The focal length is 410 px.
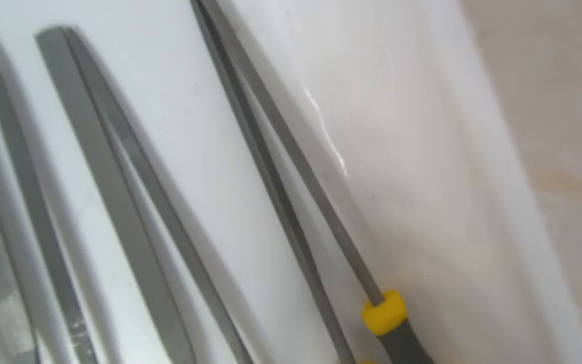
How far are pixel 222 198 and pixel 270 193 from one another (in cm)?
1.4

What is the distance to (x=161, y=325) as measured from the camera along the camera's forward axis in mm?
117

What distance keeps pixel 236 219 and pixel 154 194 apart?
0.02 meters

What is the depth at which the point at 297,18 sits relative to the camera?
0.11 metres

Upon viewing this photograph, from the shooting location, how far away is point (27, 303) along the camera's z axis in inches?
4.64

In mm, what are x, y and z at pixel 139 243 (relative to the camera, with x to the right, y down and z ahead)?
(-39, 16, 116)

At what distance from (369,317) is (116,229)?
72mm

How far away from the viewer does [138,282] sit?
0.12 meters

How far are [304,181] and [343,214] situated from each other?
0.01m

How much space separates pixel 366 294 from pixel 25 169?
9.4 cm

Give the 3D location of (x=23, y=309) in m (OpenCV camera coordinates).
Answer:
(-0.068, 0.031, 0.117)

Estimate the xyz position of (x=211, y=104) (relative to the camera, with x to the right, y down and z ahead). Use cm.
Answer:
(-2.1, -2.0, 11.5)

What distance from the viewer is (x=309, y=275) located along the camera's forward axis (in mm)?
111

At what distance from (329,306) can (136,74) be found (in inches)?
3.04

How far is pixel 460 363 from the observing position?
118mm

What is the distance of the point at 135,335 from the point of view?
0.390 ft

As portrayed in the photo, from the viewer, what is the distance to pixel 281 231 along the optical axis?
0.11 m

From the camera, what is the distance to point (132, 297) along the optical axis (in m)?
0.12
